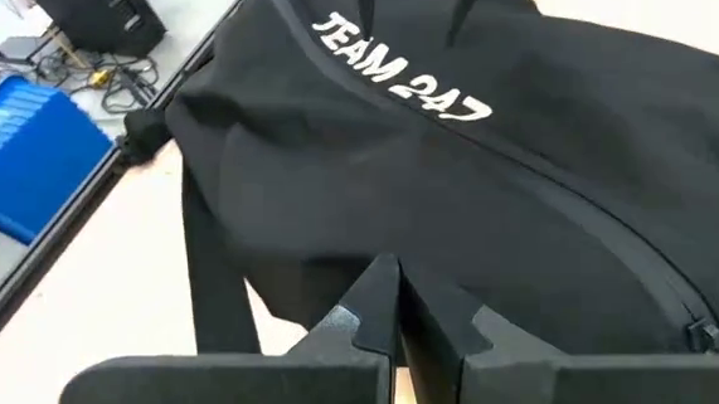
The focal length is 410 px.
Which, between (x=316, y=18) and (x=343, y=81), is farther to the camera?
(x=316, y=18)

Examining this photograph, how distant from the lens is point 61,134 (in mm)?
1306

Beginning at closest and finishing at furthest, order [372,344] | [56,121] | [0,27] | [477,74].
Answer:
[372,344]
[477,74]
[56,121]
[0,27]

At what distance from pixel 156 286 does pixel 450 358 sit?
372mm

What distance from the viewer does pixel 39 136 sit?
125.6 cm

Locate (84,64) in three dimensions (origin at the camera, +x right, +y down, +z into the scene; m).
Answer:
(-1.669, -0.835, 2.458)

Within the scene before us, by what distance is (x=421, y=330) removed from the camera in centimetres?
8.0

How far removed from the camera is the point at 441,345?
0.221 feet

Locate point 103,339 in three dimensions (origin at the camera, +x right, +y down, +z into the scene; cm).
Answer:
(-22.3, 12.0, 35.4)

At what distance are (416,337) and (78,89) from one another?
2.874 meters

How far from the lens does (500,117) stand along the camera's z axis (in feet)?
0.806

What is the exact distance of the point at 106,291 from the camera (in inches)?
15.05

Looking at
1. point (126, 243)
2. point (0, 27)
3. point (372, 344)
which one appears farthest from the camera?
point (0, 27)

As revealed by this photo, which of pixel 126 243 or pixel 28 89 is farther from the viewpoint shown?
pixel 28 89

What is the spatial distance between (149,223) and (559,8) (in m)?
0.507

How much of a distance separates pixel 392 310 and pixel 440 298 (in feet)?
0.034

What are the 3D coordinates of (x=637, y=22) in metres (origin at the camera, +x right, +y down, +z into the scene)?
(0.290, -0.188, 0.417)

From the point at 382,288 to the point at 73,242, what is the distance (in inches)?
18.31

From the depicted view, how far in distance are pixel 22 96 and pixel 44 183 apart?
289 mm

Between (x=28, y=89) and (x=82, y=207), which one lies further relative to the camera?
(x=28, y=89)

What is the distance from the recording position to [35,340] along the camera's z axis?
1.213ft

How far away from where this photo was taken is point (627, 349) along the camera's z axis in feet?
0.542

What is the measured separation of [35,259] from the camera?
41.0cm
